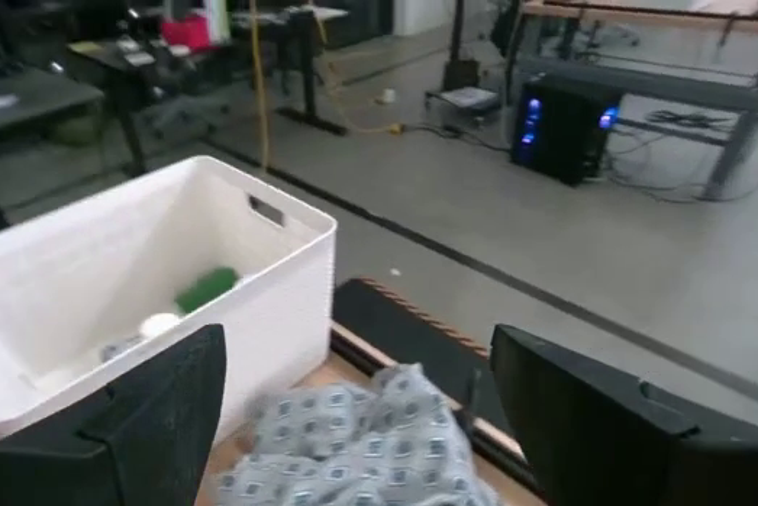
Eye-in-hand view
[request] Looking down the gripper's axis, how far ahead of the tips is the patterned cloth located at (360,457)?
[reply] 9.8 inches.
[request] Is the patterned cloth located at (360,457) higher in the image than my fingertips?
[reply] No.
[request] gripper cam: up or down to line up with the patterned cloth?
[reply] Down.
